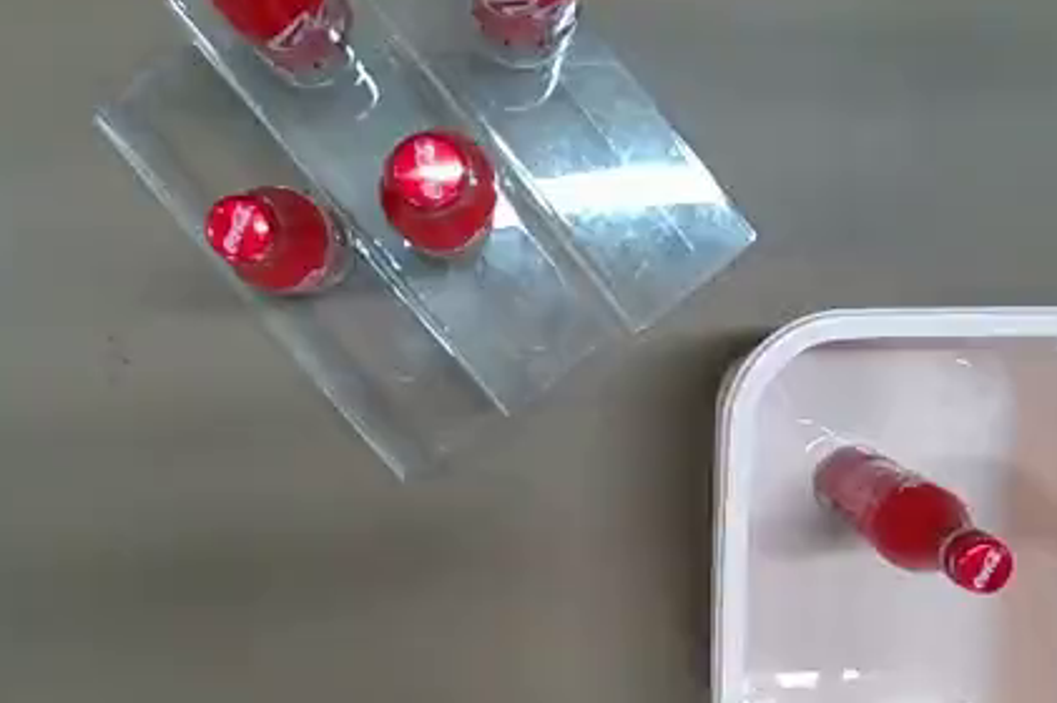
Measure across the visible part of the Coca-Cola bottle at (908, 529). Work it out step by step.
Physical size ≈ 4.7 cm
Edge pixels: (892, 560), (933, 485)
Size in pixels = sqrt((933 - 892)^2 + (560 - 485)^2) = 85 px
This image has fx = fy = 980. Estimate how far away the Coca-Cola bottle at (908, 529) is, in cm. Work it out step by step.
Depth = focal length * physical size / size in pixels = 980 * 4.7 / 85 = 54.2 cm
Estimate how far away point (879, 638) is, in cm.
66.3
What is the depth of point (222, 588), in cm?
64.2
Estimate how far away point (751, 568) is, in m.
0.652
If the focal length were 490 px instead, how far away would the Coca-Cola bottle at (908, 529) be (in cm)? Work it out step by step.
Depth = focal length * physical size / size in pixels = 490 * 4.7 / 85 = 27.1 cm
